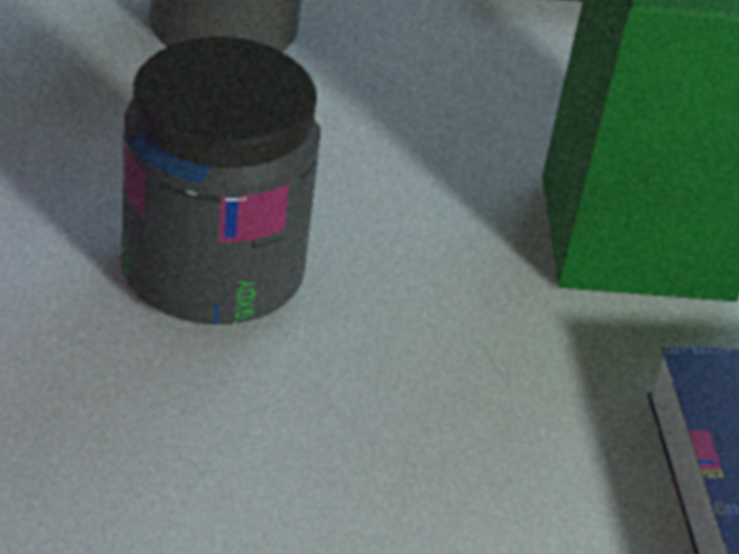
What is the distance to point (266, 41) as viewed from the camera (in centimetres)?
87.0

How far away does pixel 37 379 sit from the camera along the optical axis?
2.243ft

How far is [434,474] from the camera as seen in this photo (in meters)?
0.67

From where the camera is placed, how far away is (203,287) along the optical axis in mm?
697

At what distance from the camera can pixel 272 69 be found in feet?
2.26
